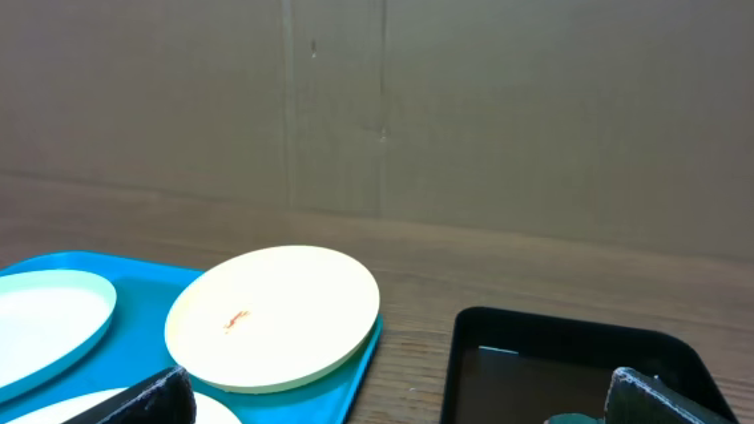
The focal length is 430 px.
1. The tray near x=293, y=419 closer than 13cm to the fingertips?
no
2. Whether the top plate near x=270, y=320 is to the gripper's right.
no
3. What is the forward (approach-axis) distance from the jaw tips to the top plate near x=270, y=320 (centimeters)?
25.9cm
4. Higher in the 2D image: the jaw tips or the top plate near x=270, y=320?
the top plate near x=270, y=320
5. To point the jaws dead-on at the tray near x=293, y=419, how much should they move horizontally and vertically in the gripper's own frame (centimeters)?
left: 7.7cm, then down: 18.2cm
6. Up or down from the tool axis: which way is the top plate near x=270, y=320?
down
